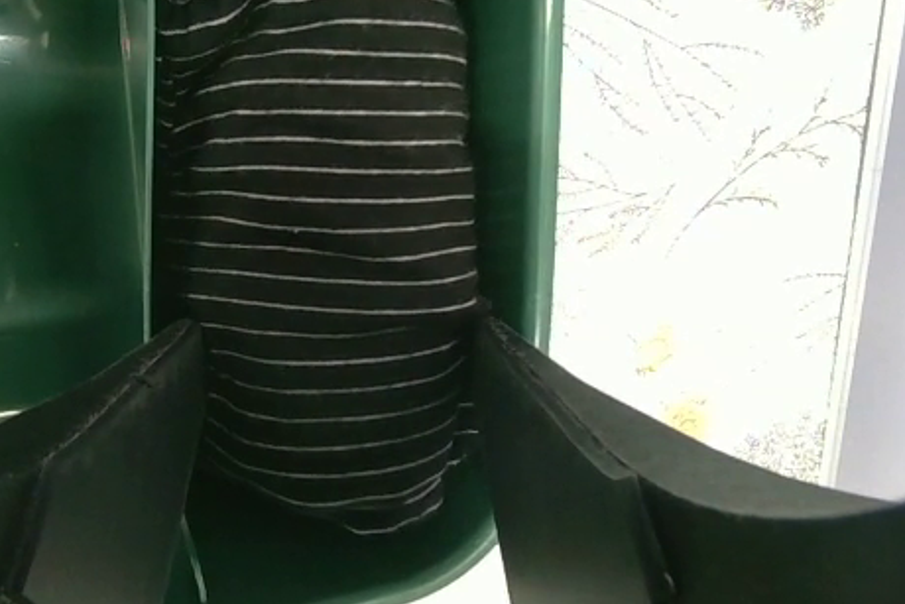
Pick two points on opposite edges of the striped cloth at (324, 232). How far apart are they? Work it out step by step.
Actual span ~ 5.8 cm
Endpoints: (166, 240), (473, 226)
Apparent span = sqrt((473 - 166)**2 + (240 - 226)**2) = 307 px
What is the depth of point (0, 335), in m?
0.19
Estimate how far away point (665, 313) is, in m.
0.26
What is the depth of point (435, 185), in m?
0.13
